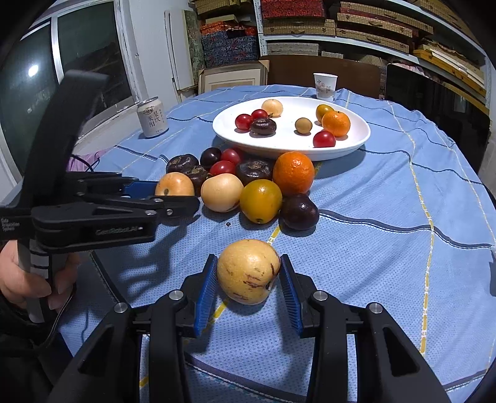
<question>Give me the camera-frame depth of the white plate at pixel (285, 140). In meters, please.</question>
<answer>0.269 meters, roughly.</answer>
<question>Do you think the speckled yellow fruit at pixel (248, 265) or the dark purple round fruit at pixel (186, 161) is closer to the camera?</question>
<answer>That would be the speckled yellow fruit.</answer>
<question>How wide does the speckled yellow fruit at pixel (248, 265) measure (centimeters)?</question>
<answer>It's about 3.5 centimeters across.</answer>
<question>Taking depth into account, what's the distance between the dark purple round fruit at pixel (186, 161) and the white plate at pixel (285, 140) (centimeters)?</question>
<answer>~14.5 centimeters</answer>
